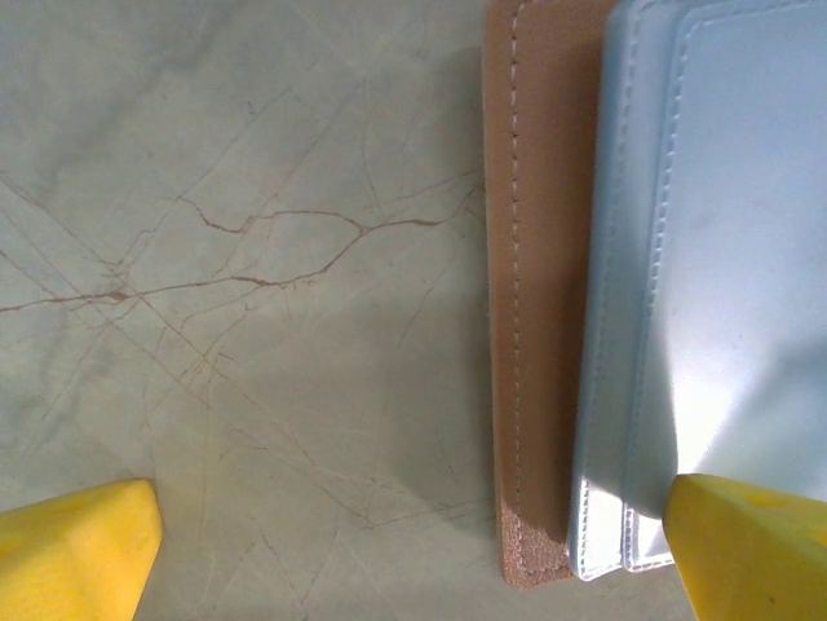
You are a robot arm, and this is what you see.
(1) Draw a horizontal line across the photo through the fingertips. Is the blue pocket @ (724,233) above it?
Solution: Yes.
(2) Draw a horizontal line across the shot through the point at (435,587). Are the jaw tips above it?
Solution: Yes.
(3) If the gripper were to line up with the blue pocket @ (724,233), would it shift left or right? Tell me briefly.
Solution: The blue pocket @ (724,233) lies to the gripper's right.
